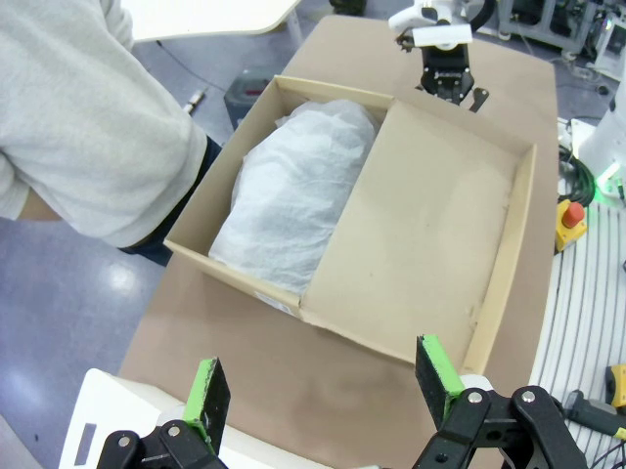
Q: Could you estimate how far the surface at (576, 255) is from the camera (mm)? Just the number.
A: 579
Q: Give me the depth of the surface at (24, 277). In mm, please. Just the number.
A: 1877
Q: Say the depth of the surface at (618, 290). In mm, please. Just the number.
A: 531
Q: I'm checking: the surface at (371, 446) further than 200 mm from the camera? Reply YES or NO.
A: YES
